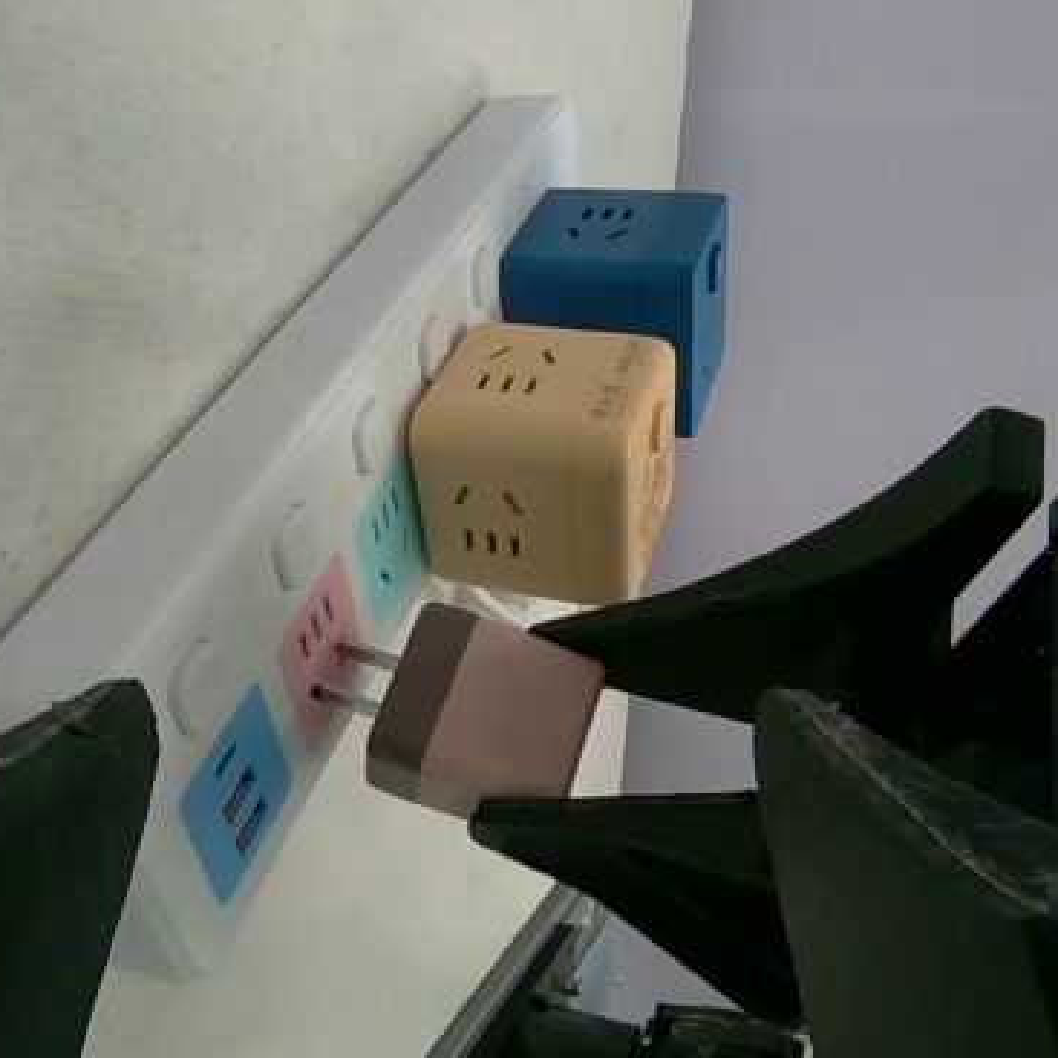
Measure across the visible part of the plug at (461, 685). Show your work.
Actual size ~ 4.2 cm
Endpoints: (423, 802), (483, 621)
Apparent size = sqrt((483 - 423)**2 + (802 - 621)**2) = 191 px
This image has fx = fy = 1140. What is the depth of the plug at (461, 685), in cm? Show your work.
Depth = focal length * actual size / apparent size = 1140 * 4.2 / 191 = 25.1 cm
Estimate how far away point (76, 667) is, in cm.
18.9
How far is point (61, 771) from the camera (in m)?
0.121
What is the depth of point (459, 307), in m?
0.311
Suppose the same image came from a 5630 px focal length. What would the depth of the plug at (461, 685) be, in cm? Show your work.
Depth = focal length * actual size / apparent size = 5630 * 4.2 / 191 = 123.8 cm
